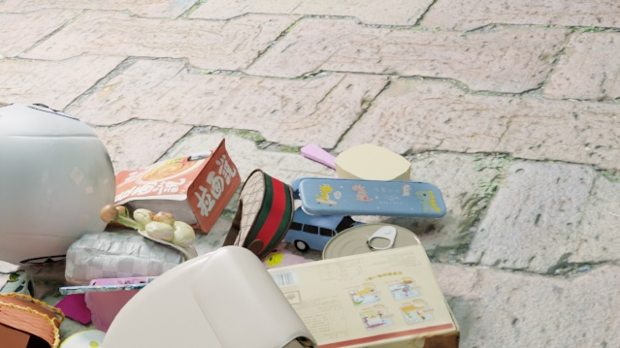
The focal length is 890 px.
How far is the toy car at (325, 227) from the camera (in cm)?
124.9
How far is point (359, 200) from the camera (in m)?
1.226
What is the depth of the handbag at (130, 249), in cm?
119.0
